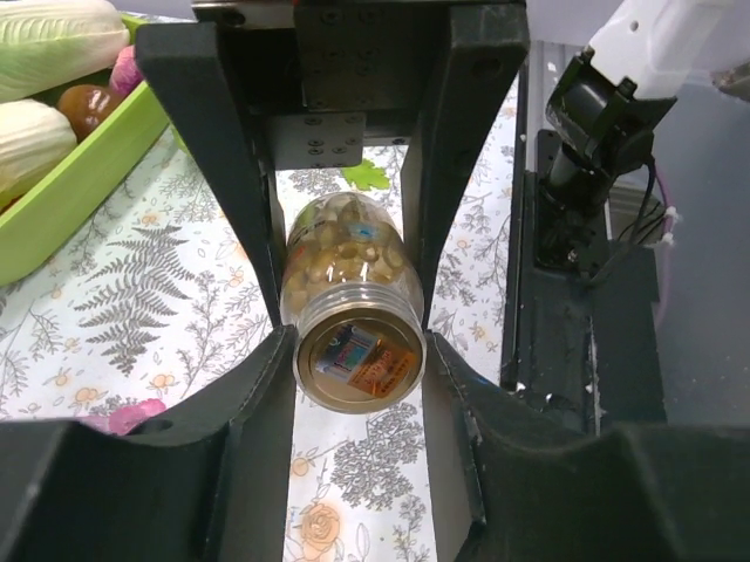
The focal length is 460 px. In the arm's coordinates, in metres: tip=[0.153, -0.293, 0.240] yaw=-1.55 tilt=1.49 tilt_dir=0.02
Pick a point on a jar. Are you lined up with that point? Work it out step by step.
Jar: pixel (353, 299)
Going straight down, the gripper lands at: (361, 340)
Error right in the image ≈ -0.003 m
Error up in the image ≈ 0.001 m
Image right, in the arm's axes = (cos(yaw), sin(yaw)) = (cos(-1.55), sin(-1.55)) = (0.021, -1.000)
Image up, in the arm's axes = (-sin(yaw), cos(yaw)) = (1.000, 0.021)
Move = error right · image right + error up · image up = -0.003 · (0.021, -1.000) + 0.001 · (1.000, 0.021) = (0.001, 0.003) m
Target = tip + move = (0.153, -0.293) + (0.001, 0.003) = (0.154, -0.290) m
Length of the move = √(0.001² + 0.003²) = 0.003 m
Lined up (within 0.02 m)? 0.003 < 0.02, so yes
